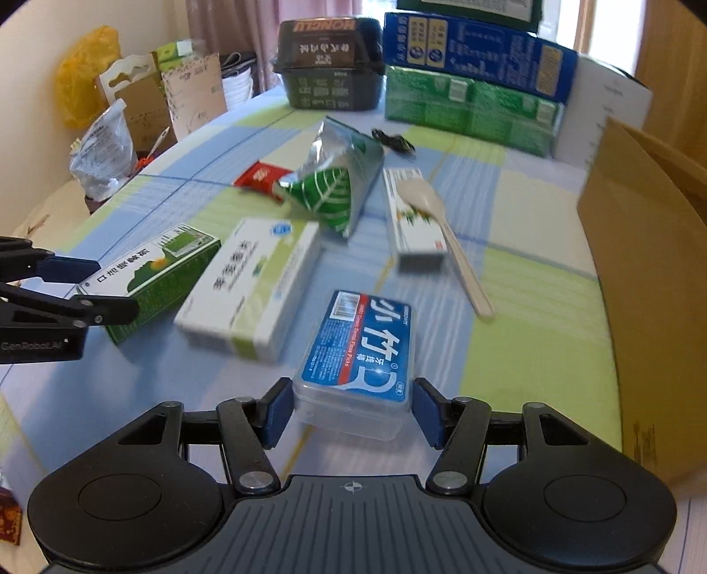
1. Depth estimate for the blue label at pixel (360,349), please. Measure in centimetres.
Maybe 14.3 centimetres.
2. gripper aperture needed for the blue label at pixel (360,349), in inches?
Probably around 1.7 inches.
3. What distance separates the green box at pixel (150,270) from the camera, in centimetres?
Depth: 20.5 centimetres.
